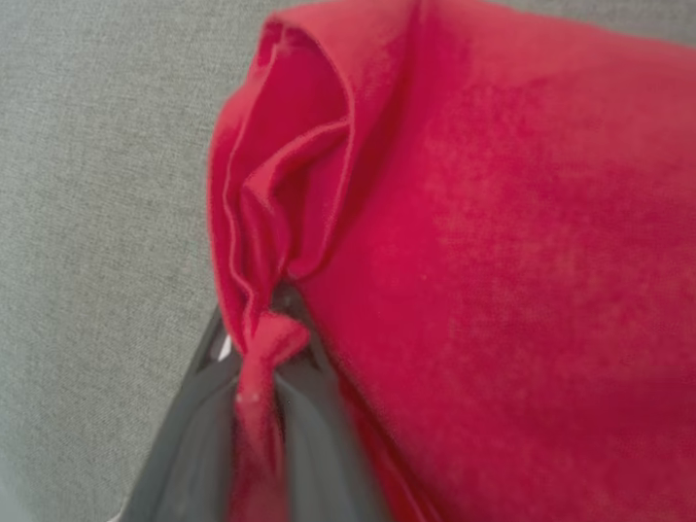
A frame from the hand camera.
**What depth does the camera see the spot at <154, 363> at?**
15.6 cm

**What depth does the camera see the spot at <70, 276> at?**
17.9 cm

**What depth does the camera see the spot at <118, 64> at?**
19.2 cm

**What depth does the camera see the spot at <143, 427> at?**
15.6 cm

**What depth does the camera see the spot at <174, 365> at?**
15.3 cm

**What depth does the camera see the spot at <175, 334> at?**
15.4 cm

